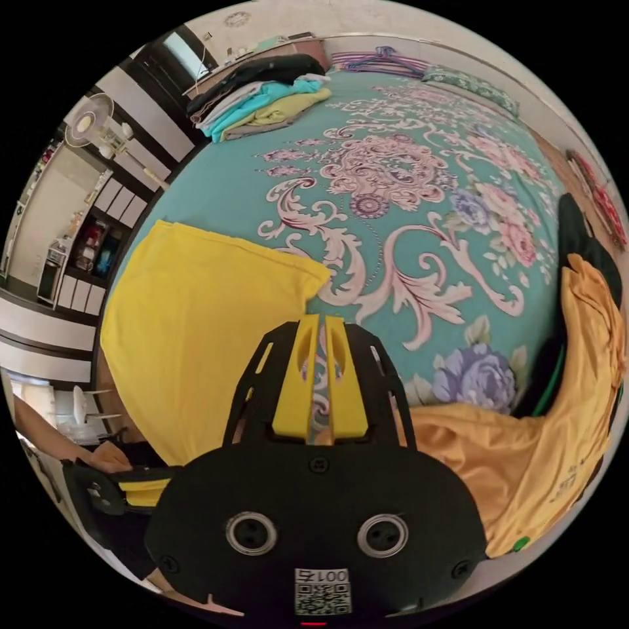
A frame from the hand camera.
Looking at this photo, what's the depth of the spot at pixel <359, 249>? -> 227 mm
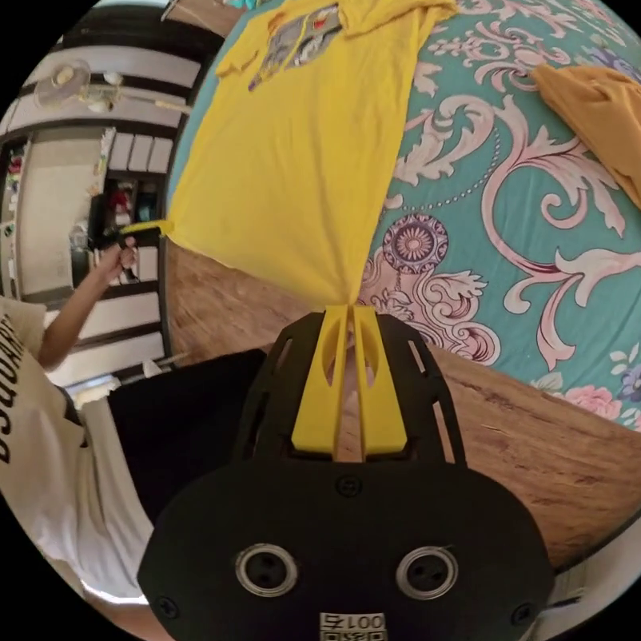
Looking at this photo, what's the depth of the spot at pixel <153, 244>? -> 2219 mm
